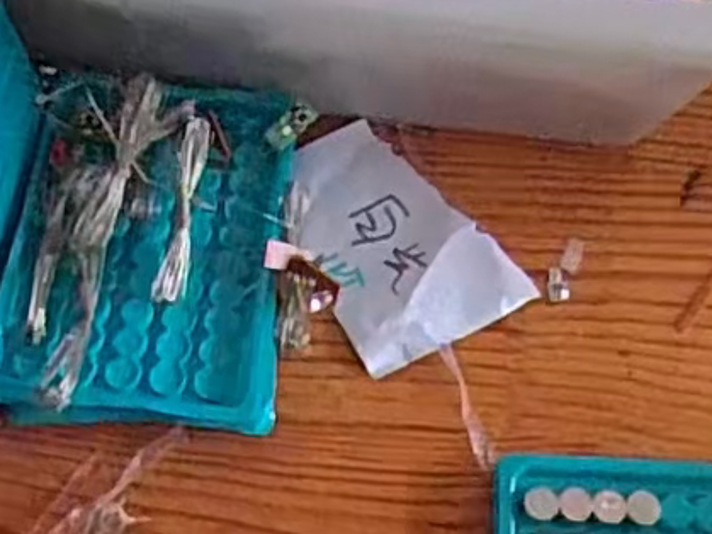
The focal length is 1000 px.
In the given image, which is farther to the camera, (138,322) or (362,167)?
(362,167)

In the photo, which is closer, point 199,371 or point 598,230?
point 199,371

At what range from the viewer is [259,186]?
0.375 metres

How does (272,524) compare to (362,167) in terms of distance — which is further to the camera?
(362,167)

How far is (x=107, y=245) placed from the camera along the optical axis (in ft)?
1.163

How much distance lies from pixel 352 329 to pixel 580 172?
0.114 metres

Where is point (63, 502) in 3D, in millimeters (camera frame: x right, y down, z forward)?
(-101, 81, 344)

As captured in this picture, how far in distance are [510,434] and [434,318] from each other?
5.0 cm

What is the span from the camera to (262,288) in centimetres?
35.5

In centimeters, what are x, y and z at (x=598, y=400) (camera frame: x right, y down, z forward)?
(8.9, 4.9, 37.1)

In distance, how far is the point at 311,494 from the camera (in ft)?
1.158

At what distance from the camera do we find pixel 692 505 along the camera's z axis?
1.127 ft

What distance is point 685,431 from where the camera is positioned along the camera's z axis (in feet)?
1.211

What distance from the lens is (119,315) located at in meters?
0.349

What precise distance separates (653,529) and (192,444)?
16.1 centimetres

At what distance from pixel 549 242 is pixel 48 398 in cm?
19.4

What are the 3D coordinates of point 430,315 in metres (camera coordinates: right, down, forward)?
(0.028, 0.018, 0.372)

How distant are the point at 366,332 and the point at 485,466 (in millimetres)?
64

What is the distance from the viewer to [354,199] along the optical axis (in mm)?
392

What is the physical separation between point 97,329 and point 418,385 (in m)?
0.116

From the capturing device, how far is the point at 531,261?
1.265ft
